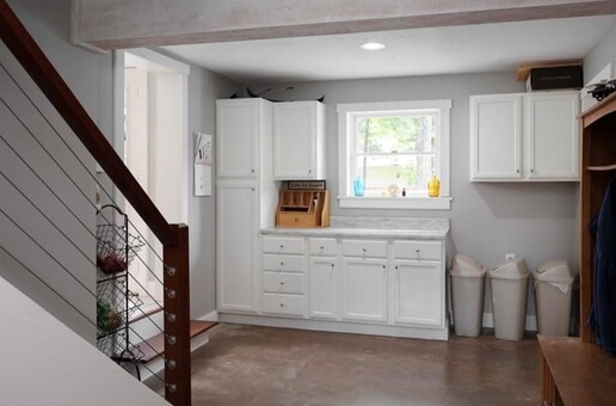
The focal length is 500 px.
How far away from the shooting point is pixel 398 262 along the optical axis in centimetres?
440

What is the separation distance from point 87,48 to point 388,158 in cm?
320

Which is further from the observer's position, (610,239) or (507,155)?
(507,155)

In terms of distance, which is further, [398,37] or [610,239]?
[398,37]

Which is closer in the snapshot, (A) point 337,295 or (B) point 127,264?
(B) point 127,264

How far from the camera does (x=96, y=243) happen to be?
2.83 meters

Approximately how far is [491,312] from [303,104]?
273cm

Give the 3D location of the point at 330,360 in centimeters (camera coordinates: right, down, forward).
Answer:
(18, 124, 394)

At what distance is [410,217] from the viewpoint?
4966 mm

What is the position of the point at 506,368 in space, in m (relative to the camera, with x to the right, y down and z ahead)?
(1.50, 1.25, 3.73)

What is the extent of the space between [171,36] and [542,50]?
2.94 meters

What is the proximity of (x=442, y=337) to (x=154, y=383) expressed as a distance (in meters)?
2.40

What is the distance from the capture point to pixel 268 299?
480 centimetres

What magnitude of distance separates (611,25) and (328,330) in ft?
11.0

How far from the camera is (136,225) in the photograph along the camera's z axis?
4415 mm

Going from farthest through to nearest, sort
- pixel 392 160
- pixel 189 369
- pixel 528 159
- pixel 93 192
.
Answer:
pixel 392 160 → pixel 528 159 → pixel 93 192 → pixel 189 369

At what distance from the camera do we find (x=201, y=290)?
4.70 m

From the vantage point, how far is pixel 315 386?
345 centimetres

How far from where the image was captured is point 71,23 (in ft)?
8.64

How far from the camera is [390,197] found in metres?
5.03

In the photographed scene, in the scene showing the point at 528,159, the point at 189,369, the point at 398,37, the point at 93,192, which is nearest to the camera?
the point at 189,369

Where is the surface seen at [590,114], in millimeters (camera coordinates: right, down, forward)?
(1459, -459, 2492)

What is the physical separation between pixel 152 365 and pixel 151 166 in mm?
1716
